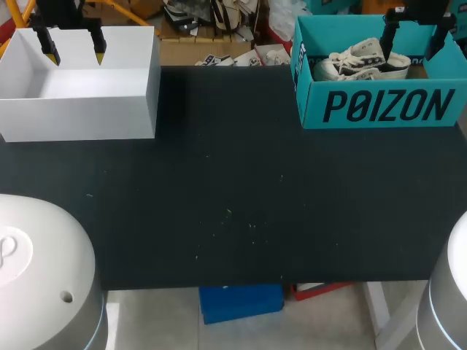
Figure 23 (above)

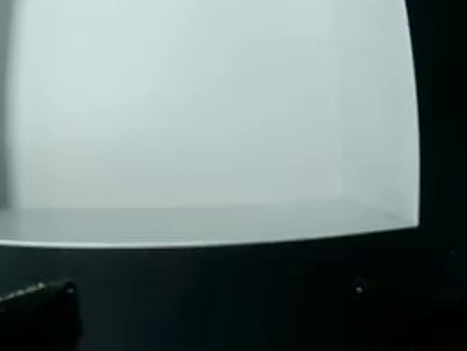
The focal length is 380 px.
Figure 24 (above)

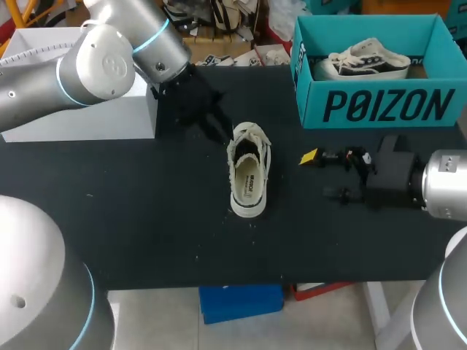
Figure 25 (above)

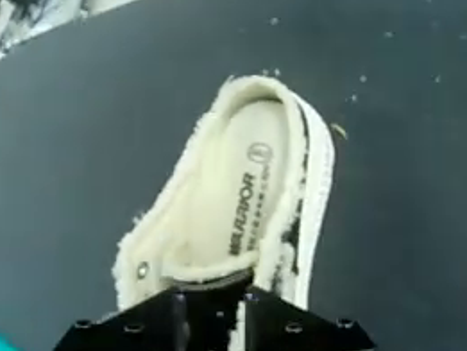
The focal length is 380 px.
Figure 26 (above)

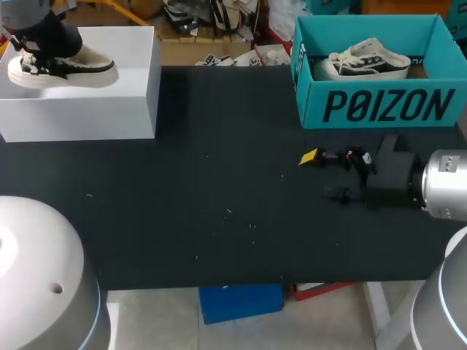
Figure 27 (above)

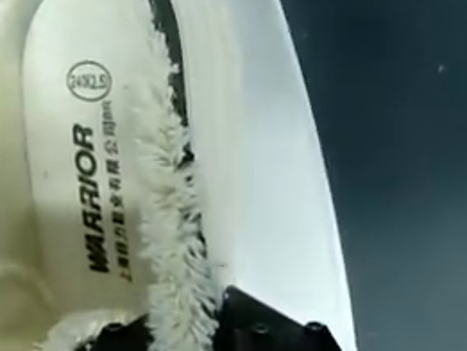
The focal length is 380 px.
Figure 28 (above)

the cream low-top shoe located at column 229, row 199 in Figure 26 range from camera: 21.0 cm.
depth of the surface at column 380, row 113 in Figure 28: 25.3 cm.
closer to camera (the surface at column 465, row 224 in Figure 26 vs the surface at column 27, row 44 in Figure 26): The surface at column 465, row 224 in Figure 26.
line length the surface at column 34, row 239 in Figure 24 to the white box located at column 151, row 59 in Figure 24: 19.8 cm.
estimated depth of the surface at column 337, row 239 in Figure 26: 22.5 cm.
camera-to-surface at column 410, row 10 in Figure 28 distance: 24.1 cm.
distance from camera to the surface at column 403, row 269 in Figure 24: 36.3 cm.
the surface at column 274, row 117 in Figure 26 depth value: 21.6 cm.
